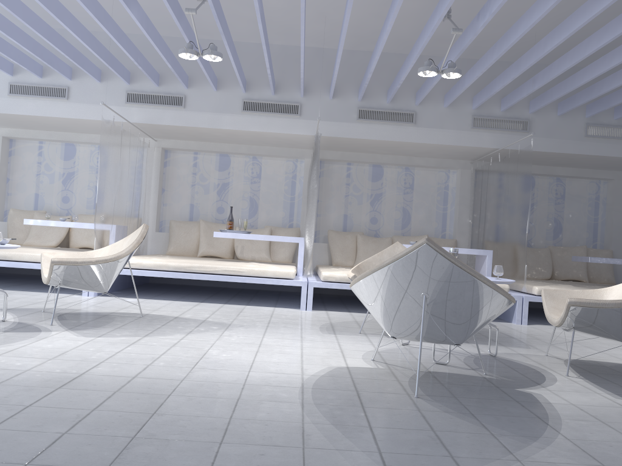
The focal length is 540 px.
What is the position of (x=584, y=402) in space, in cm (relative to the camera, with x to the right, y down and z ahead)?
(134, 83, 263)

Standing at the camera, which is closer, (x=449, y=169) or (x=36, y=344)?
(x=36, y=344)

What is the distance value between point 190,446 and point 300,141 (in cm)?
558

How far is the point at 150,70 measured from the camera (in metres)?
6.15

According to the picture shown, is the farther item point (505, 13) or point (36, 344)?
point (505, 13)

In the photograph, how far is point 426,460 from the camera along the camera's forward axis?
1.77m

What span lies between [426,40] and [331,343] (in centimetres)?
264

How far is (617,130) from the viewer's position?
660cm

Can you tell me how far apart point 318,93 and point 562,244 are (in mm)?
4186

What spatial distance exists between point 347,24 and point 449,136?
2.71 meters

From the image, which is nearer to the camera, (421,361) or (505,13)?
(421,361)

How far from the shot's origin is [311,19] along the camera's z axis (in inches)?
227

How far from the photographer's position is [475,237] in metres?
7.12

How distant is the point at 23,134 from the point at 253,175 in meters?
3.22

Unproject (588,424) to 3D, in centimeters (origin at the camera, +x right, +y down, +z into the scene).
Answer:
(118, 81, 228)

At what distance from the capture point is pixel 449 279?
8.54ft

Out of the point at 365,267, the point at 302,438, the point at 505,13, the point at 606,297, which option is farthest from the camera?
the point at 505,13

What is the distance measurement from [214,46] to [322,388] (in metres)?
3.27

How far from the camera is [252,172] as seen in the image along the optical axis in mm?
7714

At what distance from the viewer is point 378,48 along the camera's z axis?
4.83 meters

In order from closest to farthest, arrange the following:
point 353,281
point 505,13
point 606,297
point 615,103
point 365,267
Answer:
point 353,281 < point 606,297 < point 365,267 < point 505,13 < point 615,103

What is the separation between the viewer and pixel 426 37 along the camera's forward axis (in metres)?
4.51

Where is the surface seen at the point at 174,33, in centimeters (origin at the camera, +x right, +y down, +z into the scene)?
(-162, -238, 641)
